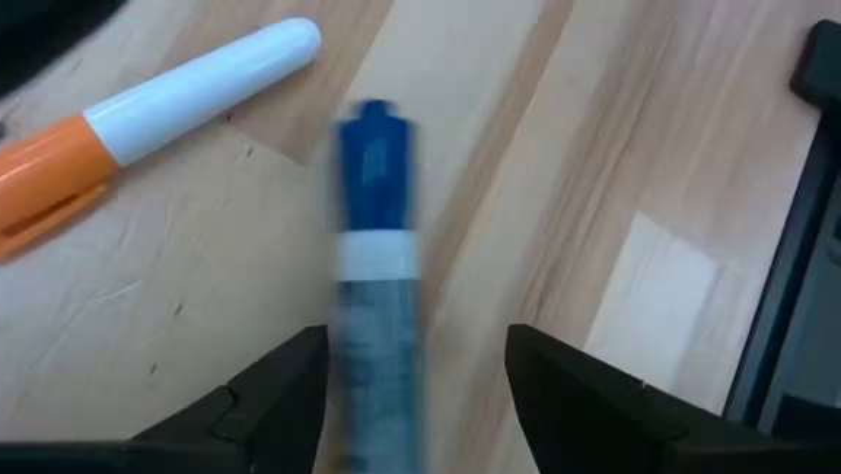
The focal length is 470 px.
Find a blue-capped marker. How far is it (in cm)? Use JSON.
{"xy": [378, 248], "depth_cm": 9.3}
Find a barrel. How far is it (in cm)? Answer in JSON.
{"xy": [381, 355], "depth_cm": 9.3}
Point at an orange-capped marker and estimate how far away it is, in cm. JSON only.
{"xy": [128, 133], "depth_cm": 8.5}
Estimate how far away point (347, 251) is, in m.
0.095
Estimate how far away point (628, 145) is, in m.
0.121
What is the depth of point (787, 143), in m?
0.134
